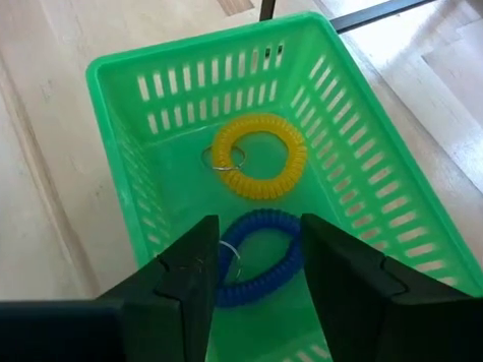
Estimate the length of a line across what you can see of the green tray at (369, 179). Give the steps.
Physical size ≈ 11.4 cm
Edge pixels: (131, 242), (398, 135)
Apparent size = √((398 - 131)² + (242 - 135)²) = 288 px
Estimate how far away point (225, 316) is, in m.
0.156
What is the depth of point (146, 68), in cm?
14.5
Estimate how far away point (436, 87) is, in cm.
22.3
